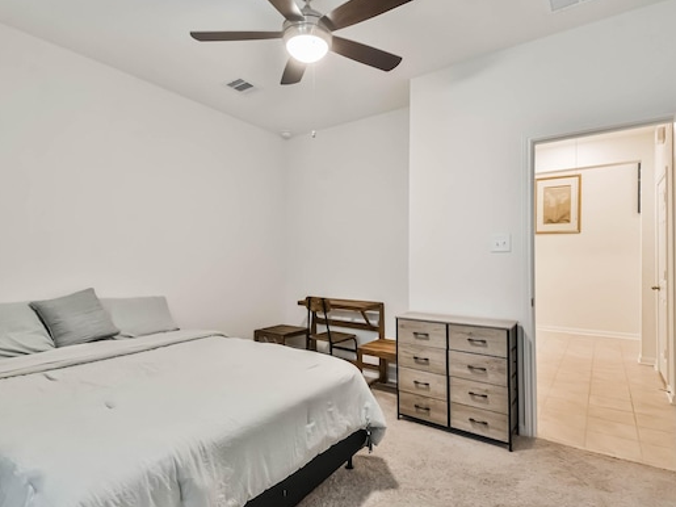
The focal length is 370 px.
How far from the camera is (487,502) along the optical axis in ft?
6.41

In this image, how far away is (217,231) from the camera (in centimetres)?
403

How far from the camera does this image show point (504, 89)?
293cm

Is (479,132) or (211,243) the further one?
(211,243)

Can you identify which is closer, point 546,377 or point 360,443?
point 360,443

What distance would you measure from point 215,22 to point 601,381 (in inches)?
186

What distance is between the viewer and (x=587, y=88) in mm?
2635

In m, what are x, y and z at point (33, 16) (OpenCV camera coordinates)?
(-2.03, -1.58, 2.47)

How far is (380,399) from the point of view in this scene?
3.41 meters

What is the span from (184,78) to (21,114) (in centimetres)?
126

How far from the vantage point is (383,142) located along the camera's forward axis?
412 centimetres

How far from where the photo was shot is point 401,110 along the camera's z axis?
399 centimetres

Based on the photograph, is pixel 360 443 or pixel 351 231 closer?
pixel 360 443

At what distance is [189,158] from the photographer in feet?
12.3

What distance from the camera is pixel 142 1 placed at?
232cm

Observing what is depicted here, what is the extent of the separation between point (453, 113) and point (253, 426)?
9.22 ft

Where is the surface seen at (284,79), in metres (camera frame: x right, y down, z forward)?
(-0.38, -1.20, 2.61)

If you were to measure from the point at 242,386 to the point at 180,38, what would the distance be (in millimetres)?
2491

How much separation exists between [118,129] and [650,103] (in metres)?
3.95

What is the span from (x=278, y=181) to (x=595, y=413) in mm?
4041

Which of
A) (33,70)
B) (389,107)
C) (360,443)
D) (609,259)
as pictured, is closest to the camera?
(360,443)

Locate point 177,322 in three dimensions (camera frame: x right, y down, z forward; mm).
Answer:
(-1585, 684, 3607)

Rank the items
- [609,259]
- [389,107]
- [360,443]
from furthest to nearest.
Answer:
[609,259] → [389,107] → [360,443]
